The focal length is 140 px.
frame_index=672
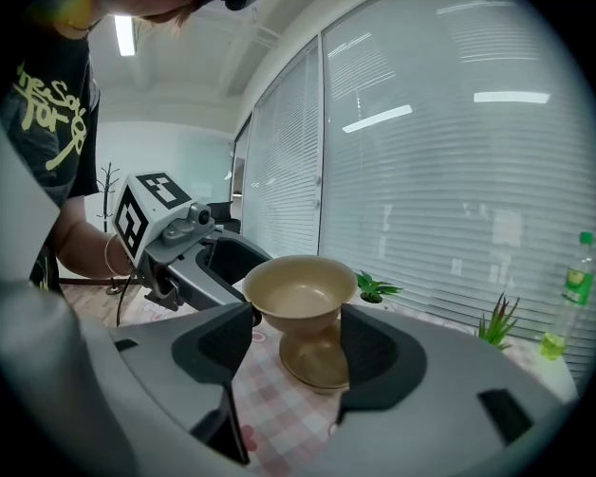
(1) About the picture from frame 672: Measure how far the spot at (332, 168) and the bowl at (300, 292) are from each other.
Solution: About 20.4 in.
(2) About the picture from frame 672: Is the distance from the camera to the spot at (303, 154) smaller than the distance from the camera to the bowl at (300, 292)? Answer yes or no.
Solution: No.
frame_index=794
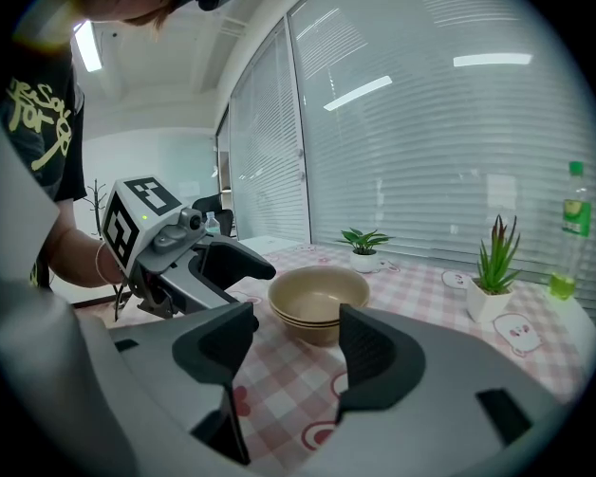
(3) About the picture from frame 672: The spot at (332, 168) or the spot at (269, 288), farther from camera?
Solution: The spot at (332, 168).
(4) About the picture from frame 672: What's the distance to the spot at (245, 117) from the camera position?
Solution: About 59.9 in.
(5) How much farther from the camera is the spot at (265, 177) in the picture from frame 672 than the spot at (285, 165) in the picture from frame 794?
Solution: 13.0 in.
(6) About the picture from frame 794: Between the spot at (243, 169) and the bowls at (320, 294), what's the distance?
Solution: About 45.8 in.
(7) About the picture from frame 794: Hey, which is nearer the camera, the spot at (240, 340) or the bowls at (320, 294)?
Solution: The spot at (240, 340).
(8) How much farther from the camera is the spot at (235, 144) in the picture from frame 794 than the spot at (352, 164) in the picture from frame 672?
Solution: 26.5 in.
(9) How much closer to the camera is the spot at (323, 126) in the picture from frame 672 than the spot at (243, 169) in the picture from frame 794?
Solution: 21.2 in.
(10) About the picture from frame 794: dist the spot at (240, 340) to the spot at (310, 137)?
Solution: About 25.0 in.
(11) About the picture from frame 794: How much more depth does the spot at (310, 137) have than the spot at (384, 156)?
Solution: About 6.6 in.
